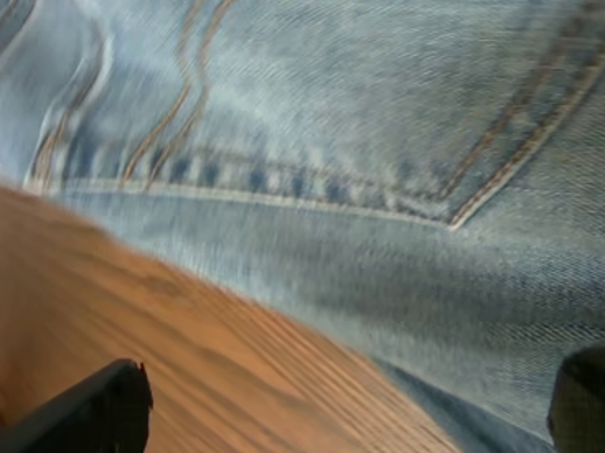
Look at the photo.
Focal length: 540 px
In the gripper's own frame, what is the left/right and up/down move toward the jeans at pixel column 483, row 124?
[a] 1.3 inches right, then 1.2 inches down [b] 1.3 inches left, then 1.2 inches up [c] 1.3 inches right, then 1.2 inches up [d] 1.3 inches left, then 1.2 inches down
[c]
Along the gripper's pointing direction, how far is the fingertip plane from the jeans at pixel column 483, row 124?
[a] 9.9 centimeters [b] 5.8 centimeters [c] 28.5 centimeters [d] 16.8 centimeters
[b]
